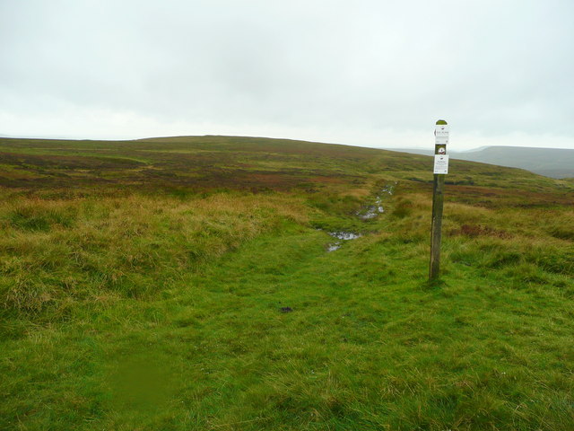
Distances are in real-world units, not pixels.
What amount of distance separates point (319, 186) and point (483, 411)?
122 feet

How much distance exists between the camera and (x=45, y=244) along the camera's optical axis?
898cm

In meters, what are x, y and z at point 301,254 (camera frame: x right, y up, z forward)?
(0.67, -1.77, 13.58)

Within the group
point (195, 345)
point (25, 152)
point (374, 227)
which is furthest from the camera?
point (25, 152)

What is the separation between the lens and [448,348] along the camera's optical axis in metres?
5.05

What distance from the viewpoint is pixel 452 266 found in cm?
1002

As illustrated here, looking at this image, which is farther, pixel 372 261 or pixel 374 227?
pixel 374 227

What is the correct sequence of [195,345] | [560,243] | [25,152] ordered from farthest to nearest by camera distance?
1. [25,152]
2. [560,243]
3. [195,345]

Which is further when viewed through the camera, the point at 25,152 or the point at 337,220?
the point at 25,152

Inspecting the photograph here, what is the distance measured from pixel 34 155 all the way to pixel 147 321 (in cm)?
7588

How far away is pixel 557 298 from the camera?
7.29m

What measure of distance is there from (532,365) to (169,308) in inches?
297

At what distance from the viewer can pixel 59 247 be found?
29.5ft

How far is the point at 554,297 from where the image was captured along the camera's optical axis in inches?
289

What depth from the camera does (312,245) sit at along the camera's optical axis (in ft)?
49.6

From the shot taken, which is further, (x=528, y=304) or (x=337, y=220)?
(x=337, y=220)

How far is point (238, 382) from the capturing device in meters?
4.87

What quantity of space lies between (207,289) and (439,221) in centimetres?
701

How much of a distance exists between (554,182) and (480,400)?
93.2 metres

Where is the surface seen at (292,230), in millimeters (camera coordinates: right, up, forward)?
(345, -876, 17719)

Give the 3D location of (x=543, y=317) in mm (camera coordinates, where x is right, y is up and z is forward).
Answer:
(5396, -2138, 6285)

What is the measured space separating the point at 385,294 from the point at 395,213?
16.3m

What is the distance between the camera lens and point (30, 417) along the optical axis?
4.16 m
